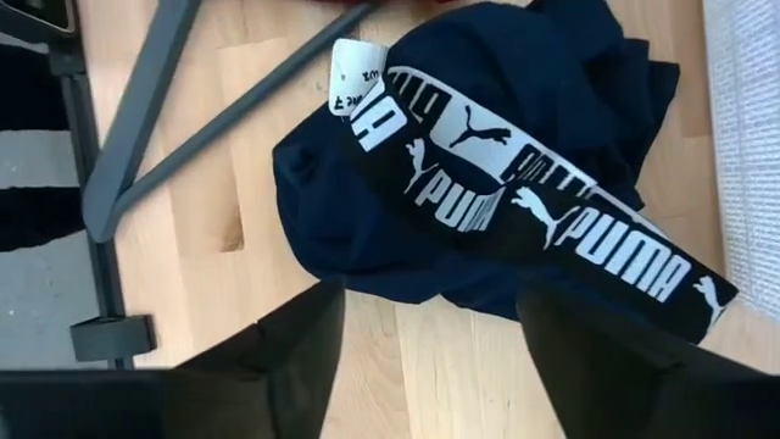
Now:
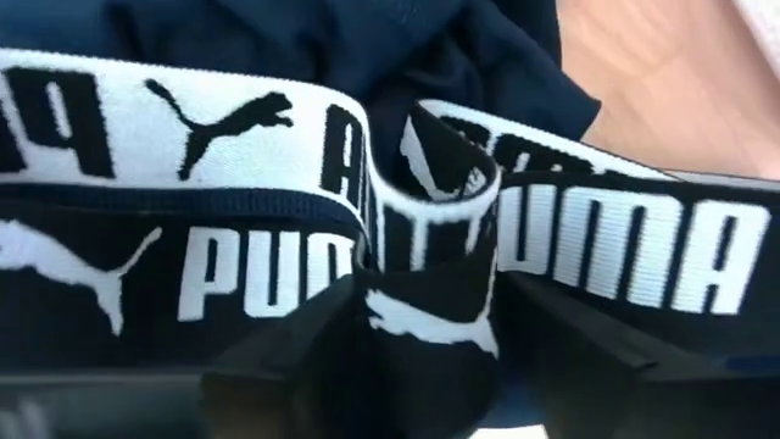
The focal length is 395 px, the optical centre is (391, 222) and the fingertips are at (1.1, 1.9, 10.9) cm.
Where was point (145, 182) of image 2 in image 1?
[438, 142]
